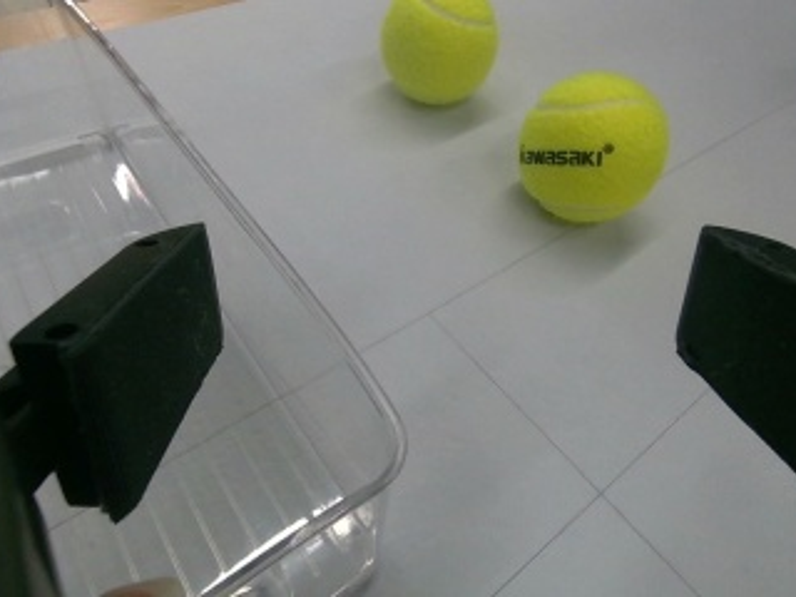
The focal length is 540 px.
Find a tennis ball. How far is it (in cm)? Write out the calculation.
Position in the image: (593, 150)
Edges: (594, 73), (594, 220)
Apparent size = 220 - 73 = 147 px
Real size: about 6.2 cm
Depth = focal length * real size / apparent size = 540 * 6.2 / 147 = 22.8 cm
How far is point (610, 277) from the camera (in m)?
0.243
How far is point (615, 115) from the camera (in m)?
0.219
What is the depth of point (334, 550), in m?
0.159
